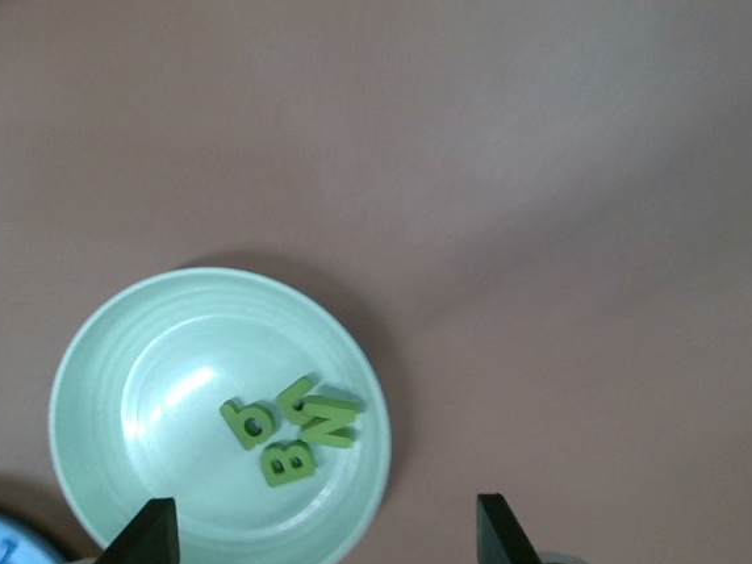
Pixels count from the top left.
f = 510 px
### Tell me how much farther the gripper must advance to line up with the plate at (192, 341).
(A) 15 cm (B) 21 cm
(A) 15 cm

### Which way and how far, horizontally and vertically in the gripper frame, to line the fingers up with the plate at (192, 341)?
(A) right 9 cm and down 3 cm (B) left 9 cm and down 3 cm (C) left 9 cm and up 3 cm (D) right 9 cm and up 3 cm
(C) left 9 cm and up 3 cm

